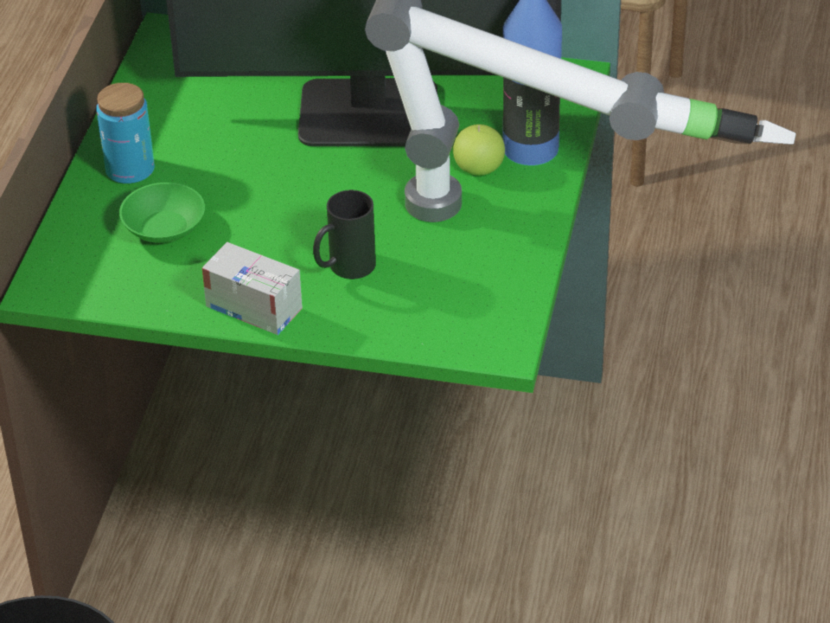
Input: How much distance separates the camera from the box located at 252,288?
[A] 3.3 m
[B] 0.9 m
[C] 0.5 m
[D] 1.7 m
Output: A
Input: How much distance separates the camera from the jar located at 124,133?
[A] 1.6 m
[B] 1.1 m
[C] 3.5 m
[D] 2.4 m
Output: C
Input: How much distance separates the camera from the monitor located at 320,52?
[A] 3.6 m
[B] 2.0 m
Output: A
